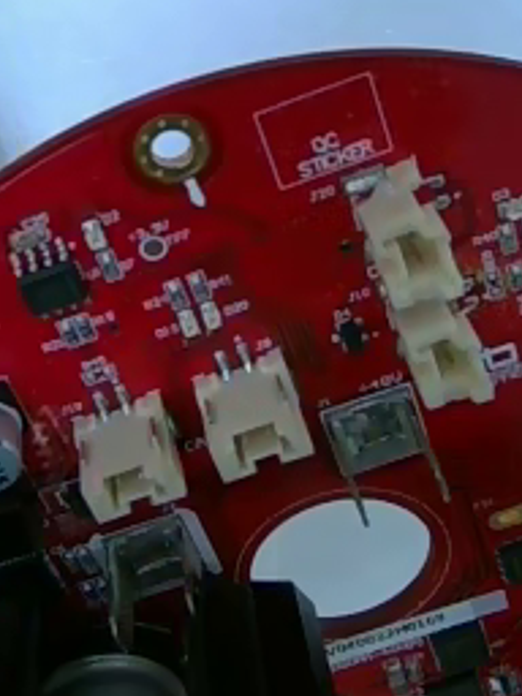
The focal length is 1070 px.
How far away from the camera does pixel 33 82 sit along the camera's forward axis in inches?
8.20

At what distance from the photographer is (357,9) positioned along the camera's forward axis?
0.220m

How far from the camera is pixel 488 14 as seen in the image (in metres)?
0.230

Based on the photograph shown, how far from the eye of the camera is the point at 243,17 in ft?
0.701

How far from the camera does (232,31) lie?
0.215m

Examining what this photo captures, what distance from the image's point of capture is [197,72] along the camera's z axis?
21.7cm
